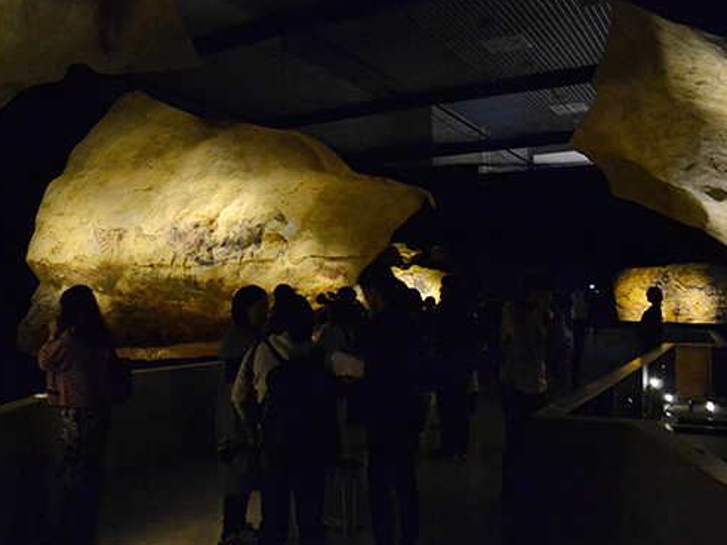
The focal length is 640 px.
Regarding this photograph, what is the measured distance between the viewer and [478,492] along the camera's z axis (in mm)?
4134

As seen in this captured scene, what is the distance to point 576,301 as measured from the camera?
9.95 meters

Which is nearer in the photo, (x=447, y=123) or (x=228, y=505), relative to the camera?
(x=228, y=505)

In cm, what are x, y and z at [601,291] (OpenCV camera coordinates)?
(407, 31, 1103)

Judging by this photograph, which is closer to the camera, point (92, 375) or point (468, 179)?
point (92, 375)

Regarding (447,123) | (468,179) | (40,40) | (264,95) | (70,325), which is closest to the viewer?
(40,40)

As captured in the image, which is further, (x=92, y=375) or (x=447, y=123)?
(x=447, y=123)

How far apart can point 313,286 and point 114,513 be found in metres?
1.97

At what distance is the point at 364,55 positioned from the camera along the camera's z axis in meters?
5.76

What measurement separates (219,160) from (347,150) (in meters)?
3.49

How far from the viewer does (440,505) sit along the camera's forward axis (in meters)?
3.92

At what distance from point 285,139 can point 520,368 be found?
2559mm

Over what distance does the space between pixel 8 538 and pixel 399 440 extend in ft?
6.99

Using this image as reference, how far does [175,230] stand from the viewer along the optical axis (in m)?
4.82

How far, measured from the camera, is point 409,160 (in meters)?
8.26

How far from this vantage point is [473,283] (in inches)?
448

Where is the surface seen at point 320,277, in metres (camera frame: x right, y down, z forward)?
(-0.32, 0.04, 4.70)

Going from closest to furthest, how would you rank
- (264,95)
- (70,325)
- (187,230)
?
(70,325) → (187,230) → (264,95)

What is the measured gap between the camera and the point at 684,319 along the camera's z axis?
1129 cm

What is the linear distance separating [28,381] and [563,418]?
4753 millimetres

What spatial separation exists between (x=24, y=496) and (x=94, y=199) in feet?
8.35

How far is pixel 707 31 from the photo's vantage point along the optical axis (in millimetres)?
2211

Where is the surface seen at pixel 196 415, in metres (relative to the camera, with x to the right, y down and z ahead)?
(-1.35, 1.16, 5.13)
